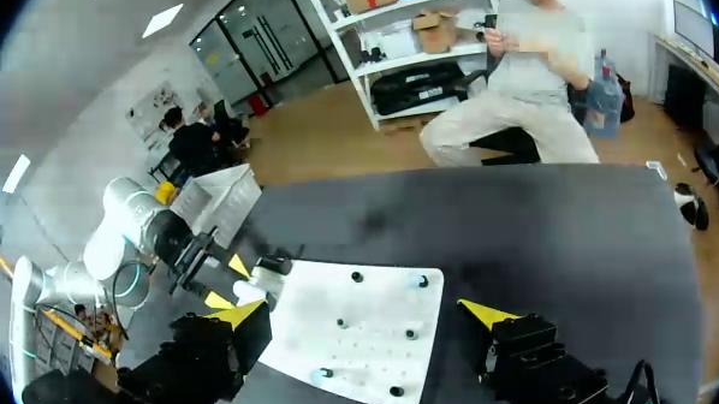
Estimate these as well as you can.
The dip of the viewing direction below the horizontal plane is 39°.
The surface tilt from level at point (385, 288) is 0°.
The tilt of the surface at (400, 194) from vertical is 90°.
